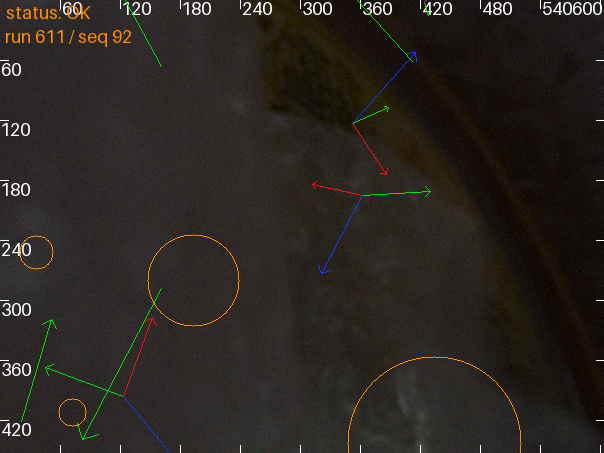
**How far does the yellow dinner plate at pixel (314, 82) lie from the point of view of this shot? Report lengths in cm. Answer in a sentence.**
The camera is 10 cm from the yellow dinner plate at pixel (314, 82).

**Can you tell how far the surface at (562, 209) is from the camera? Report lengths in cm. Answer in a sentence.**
The surface at (562, 209) sits about 7 cm away.

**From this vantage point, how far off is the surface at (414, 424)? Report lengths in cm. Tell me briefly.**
Close to 10 cm.

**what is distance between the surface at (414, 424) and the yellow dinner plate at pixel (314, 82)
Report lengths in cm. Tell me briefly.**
Close to 5 cm.

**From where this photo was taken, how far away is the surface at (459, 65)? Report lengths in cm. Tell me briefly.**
8 cm or so.

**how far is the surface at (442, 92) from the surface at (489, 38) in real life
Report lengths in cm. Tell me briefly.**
About 1 cm, straight-line.

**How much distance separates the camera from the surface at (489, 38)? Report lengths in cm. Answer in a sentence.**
It's roughly 7 cm from the lens.

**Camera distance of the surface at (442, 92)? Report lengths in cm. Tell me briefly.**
Around 8 cm.

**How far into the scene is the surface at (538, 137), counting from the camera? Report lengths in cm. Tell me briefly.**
Approximately 7 cm.

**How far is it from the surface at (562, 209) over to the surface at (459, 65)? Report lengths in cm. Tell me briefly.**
Approximately 2 cm.

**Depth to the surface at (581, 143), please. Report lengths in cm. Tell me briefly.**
Roughly 7 cm from the viewpoint.

